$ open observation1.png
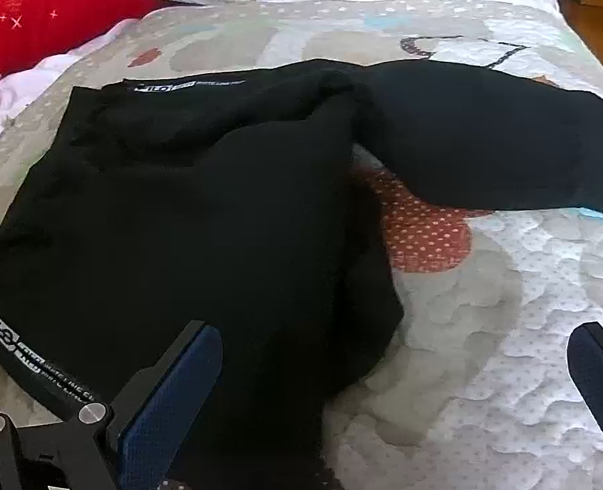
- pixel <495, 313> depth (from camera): 18 cm
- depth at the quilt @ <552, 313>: 17 cm
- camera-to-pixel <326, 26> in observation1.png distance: 43 cm
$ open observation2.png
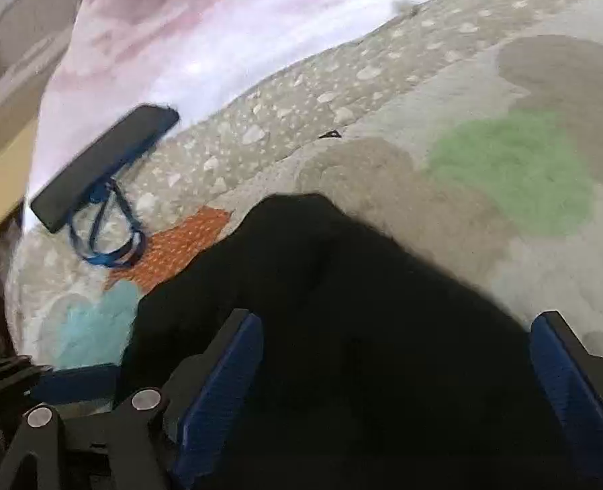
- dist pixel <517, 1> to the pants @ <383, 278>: 30 cm
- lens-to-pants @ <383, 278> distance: 15 cm
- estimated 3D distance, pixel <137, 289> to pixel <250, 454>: 13 cm
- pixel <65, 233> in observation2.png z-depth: 30 cm
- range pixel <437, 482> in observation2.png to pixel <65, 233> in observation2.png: 31 cm
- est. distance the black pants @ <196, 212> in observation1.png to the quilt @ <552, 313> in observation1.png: 19 cm
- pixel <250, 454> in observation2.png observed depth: 14 cm
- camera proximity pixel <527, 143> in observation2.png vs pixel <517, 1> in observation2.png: pixel <527, 143> in observation2.png
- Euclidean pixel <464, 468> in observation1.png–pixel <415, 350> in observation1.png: 6 cm
